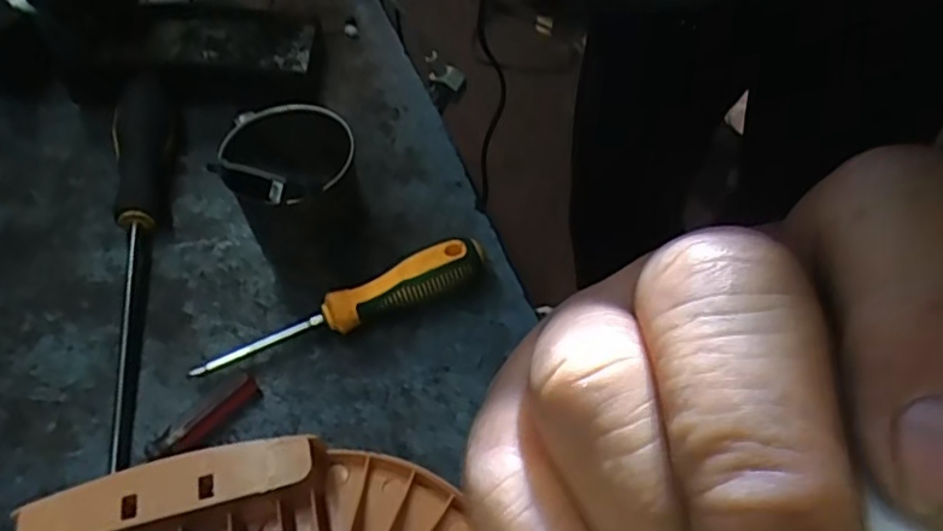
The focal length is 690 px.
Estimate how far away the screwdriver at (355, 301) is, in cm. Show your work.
Edge pixels: (189, 377), (482, 247)
Physical size across the view ≈ 16.5 cm
Apparent size = √((482 − 189)² + (377 − 247)²) = 321 px
Depth = focal length × physical size ÷ apparent size = 690 × 16.5 ÷ 321 = 35.5 cm
